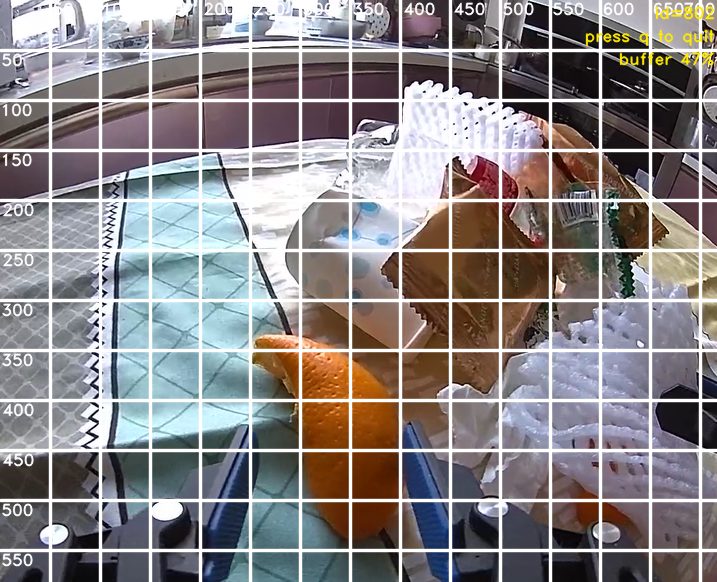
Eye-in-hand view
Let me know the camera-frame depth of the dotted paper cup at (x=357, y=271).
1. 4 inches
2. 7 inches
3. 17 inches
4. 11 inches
2
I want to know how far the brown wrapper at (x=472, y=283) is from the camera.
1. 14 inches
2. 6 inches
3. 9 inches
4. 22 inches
2
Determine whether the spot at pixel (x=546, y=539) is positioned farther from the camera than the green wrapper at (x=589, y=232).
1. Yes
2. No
2
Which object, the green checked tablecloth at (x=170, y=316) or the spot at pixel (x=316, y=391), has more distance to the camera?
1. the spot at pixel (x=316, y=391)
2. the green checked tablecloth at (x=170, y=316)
2
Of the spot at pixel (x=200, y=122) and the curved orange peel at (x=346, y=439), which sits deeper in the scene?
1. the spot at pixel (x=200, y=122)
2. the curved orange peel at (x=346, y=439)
1
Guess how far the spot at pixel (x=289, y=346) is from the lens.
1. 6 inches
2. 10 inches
1
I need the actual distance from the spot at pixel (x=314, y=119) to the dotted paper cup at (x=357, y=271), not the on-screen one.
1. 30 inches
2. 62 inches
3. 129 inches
1
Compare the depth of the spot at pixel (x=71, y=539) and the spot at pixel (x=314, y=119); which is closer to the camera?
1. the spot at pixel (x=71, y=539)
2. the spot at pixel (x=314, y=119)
1
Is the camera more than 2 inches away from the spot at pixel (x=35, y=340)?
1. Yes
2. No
1
